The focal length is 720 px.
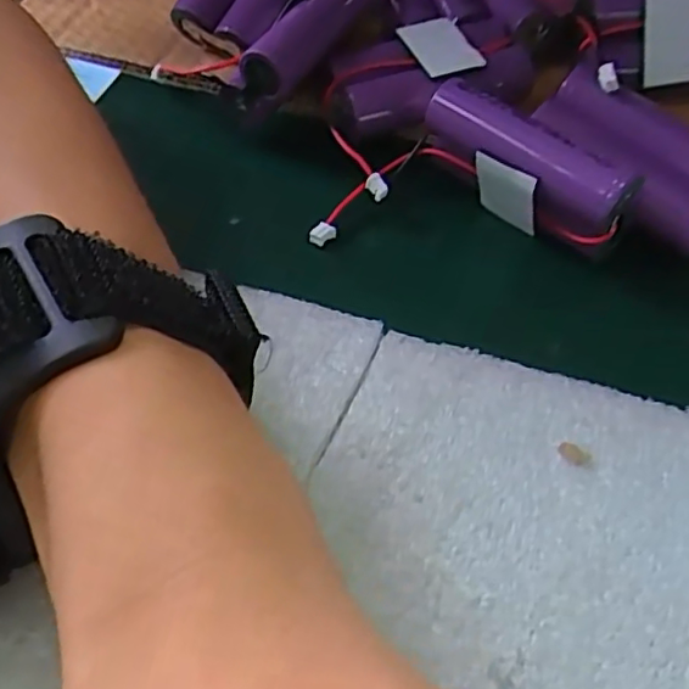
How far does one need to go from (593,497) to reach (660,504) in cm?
1.5

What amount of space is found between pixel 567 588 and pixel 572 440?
37 millimetres

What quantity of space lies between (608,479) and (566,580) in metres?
0.028

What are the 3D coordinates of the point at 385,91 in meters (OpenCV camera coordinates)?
(0.014, -0.085, 0.241)

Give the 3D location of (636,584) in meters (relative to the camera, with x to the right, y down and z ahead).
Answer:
(0.062, 0.051, 0.154)

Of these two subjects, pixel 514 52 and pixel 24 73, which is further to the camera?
pixel 514 52

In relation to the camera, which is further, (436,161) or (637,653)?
(436,161)

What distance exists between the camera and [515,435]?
17.7 cm

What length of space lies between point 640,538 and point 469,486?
0.039 meters

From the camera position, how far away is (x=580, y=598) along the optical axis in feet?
0.503

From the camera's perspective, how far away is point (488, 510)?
6.48 inches

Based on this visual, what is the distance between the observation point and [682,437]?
17.6 cm

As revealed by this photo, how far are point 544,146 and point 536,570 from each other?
11.7cm

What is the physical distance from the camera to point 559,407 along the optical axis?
0.594 ft

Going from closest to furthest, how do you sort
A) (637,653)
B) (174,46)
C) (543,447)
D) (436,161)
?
(637,653)
(543,447)
(436,161)
(174,46)

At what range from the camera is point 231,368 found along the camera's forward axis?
143 mm

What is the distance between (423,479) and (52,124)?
12.4 cm

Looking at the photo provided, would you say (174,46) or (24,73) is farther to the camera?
(174,46)

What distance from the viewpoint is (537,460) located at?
6.79 inches

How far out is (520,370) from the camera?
0.620ft

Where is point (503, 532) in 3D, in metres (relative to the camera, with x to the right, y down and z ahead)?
(0.036, 0.042, 0.162)

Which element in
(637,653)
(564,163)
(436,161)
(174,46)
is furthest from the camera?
(174,46)

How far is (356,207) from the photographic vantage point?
0.233 meters
